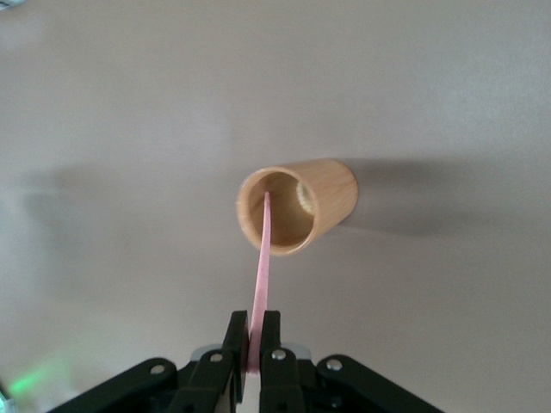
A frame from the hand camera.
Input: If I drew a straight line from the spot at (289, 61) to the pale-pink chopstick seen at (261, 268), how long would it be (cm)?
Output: 28.1 centimetres
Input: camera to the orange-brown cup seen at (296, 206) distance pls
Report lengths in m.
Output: 0.394 metres
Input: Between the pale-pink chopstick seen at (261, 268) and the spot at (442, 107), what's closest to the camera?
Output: the pale-pink chopstick seen at (261, 268)
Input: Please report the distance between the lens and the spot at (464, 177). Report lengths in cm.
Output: 33.5 centimetres
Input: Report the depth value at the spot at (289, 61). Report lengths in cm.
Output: 39.2 centimetres
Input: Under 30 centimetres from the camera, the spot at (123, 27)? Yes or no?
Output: no
